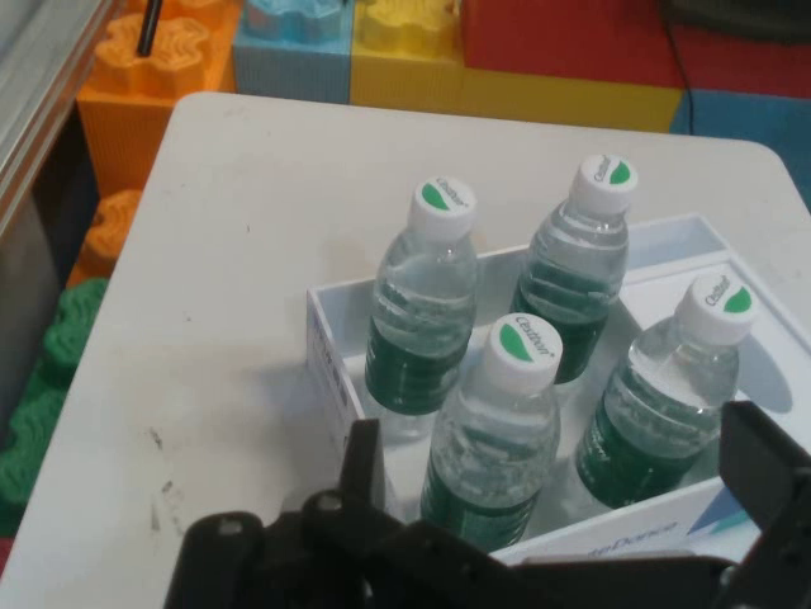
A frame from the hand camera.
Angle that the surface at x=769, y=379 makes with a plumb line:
57 deg
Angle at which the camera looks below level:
48 deg
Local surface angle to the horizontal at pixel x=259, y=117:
0 deg
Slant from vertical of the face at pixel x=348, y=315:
0 deg
